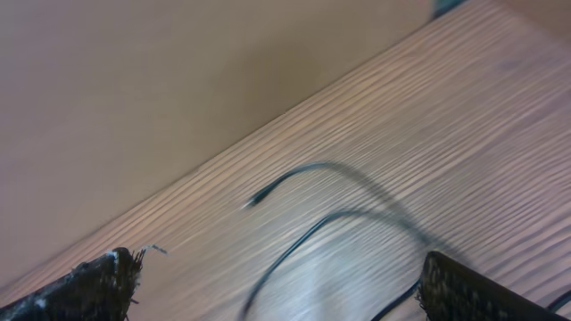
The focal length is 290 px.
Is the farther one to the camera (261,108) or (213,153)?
(213,153)

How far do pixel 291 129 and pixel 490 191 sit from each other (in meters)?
0.22

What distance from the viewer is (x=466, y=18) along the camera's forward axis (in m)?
0.36

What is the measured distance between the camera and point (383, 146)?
1.061 ft

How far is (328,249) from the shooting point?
0.29 metres

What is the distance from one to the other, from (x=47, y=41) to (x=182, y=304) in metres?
0.28

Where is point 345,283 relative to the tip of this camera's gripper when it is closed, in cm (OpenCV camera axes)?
(6.1, 8.5, 18.3)

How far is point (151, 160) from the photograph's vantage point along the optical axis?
339 millimetres

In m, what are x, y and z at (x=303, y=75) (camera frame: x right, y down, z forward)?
(0.025, -0.101, 0.347)

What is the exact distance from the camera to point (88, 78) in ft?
0.78

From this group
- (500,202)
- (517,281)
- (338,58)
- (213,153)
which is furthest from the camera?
(213,153)

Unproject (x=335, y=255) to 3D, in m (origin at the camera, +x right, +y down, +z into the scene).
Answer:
(0.053, 0.097, 0.291)

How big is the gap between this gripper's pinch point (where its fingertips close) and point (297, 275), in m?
0.22

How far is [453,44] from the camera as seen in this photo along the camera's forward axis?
350mm

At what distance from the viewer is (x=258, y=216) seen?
13.10 inches

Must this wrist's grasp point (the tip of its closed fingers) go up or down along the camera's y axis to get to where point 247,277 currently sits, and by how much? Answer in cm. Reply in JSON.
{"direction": "down", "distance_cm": 9.2}

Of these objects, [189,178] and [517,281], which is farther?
[189,178]

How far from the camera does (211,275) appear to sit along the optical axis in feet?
1.05

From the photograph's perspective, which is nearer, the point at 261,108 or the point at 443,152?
the point at 443,152

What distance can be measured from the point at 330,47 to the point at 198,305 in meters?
0.32

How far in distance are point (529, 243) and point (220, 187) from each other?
0.32 m

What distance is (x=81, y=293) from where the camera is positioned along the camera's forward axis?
0.221ft

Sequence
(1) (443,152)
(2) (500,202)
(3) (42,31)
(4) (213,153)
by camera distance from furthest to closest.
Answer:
(4) (213,153)
(1) (443,152)
(2) (500,202)
(3) (42,31)

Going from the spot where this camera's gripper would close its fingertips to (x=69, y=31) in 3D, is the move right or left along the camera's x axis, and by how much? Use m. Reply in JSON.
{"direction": "left", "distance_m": 0.154}

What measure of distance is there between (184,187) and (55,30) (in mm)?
221

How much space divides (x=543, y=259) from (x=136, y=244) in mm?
424

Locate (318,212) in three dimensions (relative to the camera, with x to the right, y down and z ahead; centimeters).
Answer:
(3.8, 5.8, 31.4)
